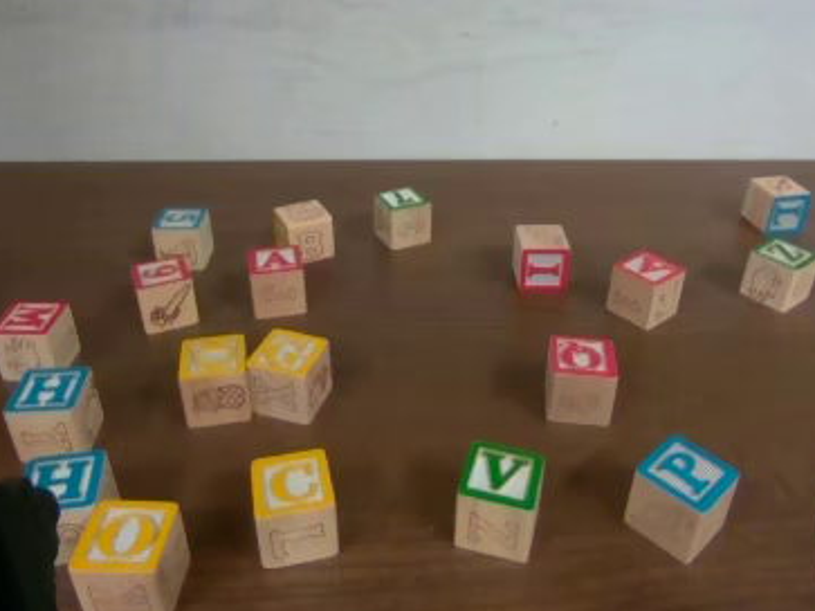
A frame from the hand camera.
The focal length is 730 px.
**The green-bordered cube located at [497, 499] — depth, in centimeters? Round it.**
28 centimeters.

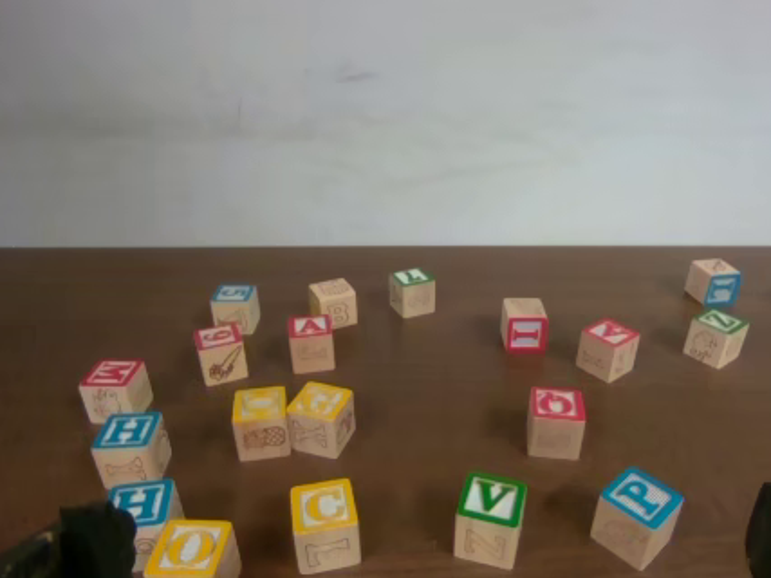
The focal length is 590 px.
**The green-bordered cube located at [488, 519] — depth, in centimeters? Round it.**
28 centimeters.

